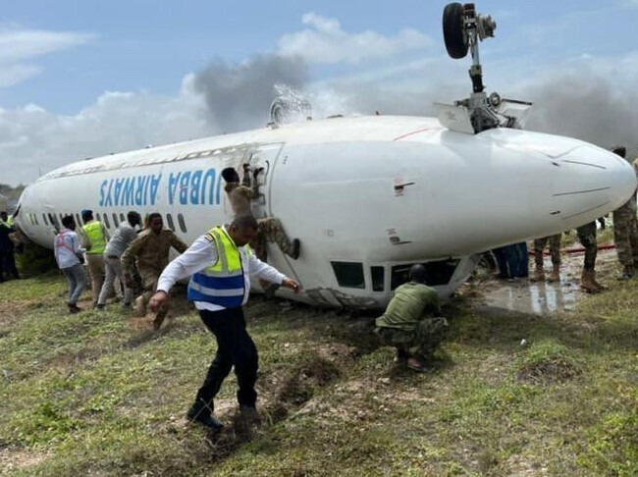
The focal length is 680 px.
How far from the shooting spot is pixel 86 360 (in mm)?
8461

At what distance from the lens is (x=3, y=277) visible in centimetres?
1959

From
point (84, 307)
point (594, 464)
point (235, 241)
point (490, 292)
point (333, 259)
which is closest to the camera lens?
point (594, 464)

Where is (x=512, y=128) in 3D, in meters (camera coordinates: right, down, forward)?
(2.30, -1.31, 8.12)

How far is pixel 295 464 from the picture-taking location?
16.0 feet

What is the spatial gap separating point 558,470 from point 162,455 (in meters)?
2.84

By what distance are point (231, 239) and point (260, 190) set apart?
3.77 m

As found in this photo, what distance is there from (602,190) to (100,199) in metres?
10.3

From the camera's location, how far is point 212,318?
552cm

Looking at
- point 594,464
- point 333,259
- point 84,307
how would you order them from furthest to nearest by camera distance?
point 84,307, point 333,259, point 594,464

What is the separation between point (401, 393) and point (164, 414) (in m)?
2.13

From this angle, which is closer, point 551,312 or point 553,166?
point 553,166

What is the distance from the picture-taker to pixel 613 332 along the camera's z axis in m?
7.26

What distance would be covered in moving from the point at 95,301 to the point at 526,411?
356 inches

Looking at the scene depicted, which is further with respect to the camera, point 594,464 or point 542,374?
point 542,374

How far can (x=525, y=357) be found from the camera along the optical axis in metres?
6.43

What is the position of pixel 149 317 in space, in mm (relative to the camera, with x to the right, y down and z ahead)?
(-2590, 1209, 10453)

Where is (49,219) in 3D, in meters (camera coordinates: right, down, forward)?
(-6.99, -0.50, 17.72)

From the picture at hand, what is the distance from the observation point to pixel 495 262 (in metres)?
11.7

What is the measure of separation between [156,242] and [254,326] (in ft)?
7.35

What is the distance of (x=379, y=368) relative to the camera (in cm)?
691

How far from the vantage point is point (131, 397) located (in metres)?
6.59

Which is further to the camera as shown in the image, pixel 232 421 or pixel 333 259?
pixel 333 259
